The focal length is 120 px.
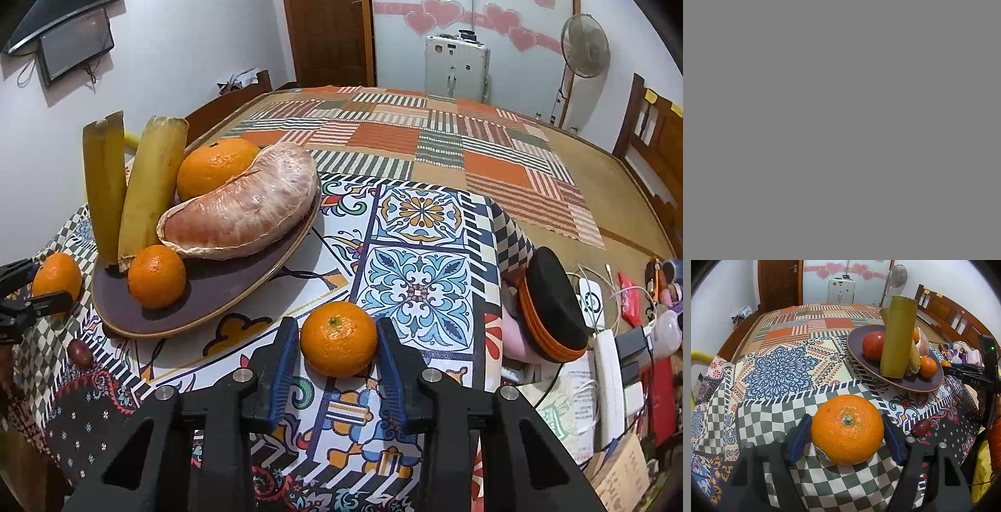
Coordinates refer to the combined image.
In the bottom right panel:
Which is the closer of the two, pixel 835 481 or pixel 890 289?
pixel 835 481

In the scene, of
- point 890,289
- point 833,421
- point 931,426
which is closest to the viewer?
point 833,421

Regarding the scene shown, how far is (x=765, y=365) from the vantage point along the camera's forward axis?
6.84 inches

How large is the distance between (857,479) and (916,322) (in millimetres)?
1546

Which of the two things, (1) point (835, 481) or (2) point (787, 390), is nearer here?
(1) point (835, 481)

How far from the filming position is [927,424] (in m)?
0.118

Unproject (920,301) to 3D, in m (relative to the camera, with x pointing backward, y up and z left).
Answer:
(-1.075, 1.149, -1.016)

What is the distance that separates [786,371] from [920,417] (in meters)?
0.214

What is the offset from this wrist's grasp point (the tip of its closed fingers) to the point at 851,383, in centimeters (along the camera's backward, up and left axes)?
(-3.7, 3.8, -0.8)

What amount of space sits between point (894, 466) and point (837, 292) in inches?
70.74

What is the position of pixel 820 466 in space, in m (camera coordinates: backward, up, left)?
(-0.095, -0.080, 0.026)

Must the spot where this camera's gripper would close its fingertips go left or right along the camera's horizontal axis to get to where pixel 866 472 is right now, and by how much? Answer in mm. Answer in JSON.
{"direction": "right", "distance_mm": 21}

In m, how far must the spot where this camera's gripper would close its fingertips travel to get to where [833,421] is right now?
0.050

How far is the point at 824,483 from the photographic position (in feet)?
0.274

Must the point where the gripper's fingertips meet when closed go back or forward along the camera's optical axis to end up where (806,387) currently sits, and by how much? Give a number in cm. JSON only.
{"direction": "forward", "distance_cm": 2.6}

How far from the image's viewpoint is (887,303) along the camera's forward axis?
167.5 cm

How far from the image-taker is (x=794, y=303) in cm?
188.0

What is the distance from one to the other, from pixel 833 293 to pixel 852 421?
1762mm

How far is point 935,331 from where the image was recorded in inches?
40.95

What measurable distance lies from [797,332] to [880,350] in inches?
23.57

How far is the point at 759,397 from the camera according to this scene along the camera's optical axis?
0.134 m

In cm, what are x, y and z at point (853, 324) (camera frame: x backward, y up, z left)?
(-71.2, 40.0, -4.9)

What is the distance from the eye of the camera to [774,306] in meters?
1.757

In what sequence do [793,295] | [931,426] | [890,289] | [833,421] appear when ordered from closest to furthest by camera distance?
[833,421]
[931,426]
[890,289]
[793,295]

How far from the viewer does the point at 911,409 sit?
0.149 metres

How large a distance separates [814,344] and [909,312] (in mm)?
178

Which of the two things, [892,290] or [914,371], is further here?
[892,290]
